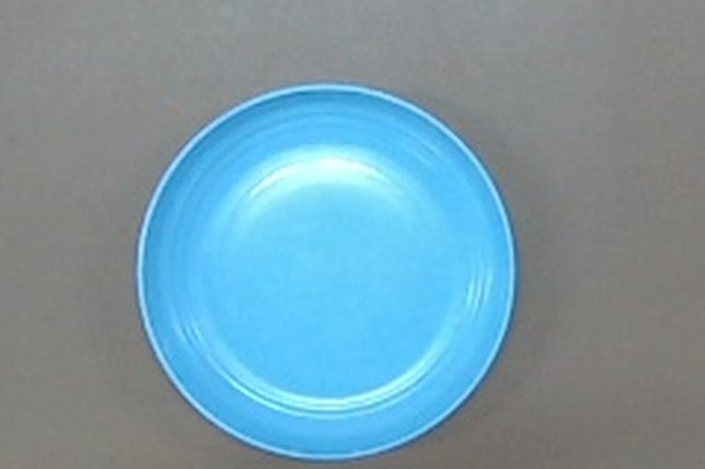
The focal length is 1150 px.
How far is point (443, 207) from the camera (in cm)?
61.6
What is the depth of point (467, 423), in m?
0.634
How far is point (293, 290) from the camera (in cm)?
61.7
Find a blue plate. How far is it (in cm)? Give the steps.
Position in the image: (323, 261)
Edges: (140, 272), (514, 272)
Apparent span = 514 - 140 = 374 px
Real span ~ 19.8 cm
Distance from the camera = focal length * real span / apparent span = 1150 * 19.8 / 374 = 60.9 cm
